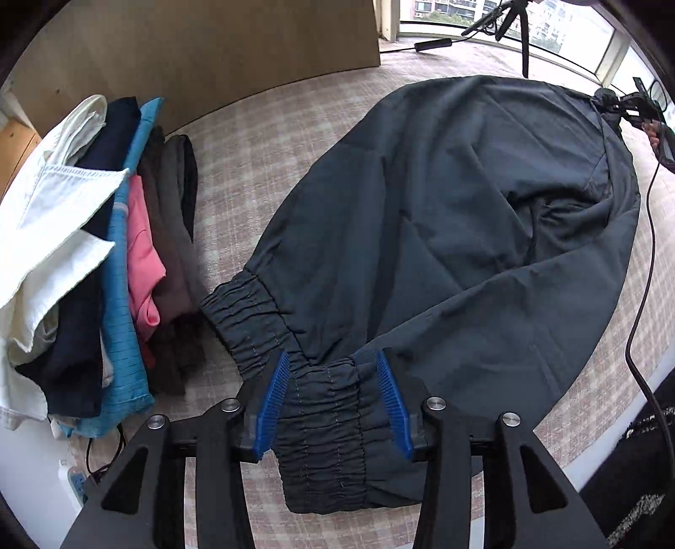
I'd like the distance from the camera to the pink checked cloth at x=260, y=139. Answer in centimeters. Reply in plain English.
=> 24 centimetres, roughly.
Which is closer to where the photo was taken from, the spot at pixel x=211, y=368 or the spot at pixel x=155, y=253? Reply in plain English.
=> The spot at pixel x=155, y=253, I think.
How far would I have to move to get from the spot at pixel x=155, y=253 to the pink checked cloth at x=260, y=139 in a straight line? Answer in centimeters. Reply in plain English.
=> approx 17 centimetres
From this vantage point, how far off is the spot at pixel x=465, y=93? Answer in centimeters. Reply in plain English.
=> It's 21 centimetres away.
